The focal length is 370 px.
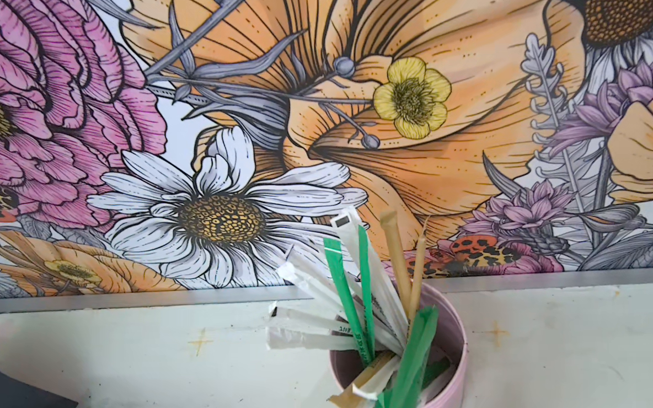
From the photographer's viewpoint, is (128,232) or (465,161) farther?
(128,232)

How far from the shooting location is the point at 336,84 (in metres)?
0.29

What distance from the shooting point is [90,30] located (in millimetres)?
298

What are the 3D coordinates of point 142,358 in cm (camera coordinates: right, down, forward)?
(-23.3, 19.2, 51.7)

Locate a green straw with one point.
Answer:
(412, 355)

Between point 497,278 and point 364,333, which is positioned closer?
point 364,333

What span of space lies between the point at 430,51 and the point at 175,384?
1.500ft

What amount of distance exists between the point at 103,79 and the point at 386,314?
0.888 feet

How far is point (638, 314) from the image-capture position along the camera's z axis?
1.143 feet

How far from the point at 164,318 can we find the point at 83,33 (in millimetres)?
359

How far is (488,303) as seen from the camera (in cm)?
41.1

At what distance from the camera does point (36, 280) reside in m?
0.62

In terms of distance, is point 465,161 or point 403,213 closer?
point 465,161

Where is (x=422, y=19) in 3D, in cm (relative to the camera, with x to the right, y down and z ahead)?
(6.3, -10.8, 24.3)

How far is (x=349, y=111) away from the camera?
0.30 metres

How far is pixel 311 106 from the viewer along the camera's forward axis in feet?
1.01

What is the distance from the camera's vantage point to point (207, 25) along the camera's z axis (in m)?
0.28

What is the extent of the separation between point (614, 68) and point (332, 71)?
0.20 m
